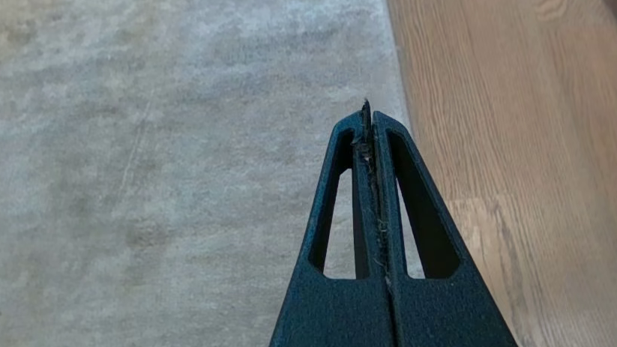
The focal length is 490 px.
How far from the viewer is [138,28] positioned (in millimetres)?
936

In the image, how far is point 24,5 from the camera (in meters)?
0.988

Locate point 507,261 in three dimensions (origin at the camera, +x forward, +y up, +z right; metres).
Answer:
(0.707, -0.129, 0.294)

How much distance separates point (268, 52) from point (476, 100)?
0.380 metres

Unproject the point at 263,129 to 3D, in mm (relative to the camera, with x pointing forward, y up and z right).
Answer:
(824, 75, -76)

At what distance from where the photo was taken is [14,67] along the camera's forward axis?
92.6 cm

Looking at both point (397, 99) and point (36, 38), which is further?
point (36, 38)

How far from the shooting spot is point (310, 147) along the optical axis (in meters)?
0.802

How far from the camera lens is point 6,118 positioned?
0.880m

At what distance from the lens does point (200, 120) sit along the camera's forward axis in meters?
0.842

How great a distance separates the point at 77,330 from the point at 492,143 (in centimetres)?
69.7

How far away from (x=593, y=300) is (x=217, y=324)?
1.752ft

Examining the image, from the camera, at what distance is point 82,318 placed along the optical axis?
2.393ft

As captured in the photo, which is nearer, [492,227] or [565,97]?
[492,227]

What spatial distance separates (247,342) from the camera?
690mm

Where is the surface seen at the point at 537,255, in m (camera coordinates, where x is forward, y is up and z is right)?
(0.705, -0.121, 0.337)

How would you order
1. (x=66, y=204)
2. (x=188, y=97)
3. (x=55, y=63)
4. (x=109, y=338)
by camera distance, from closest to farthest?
(x=109, y=338) → (x=66, y=204) → (x=188, y=97) → (x=55, y=63)

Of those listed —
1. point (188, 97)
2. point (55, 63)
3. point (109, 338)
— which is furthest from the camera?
point (55, 63)

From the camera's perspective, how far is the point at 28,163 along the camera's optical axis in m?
0.840

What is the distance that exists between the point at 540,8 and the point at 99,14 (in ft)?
2.808

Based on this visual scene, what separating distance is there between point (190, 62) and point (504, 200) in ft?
1.962

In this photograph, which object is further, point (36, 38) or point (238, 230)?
point (36, 38)

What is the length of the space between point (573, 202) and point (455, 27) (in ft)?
1.232
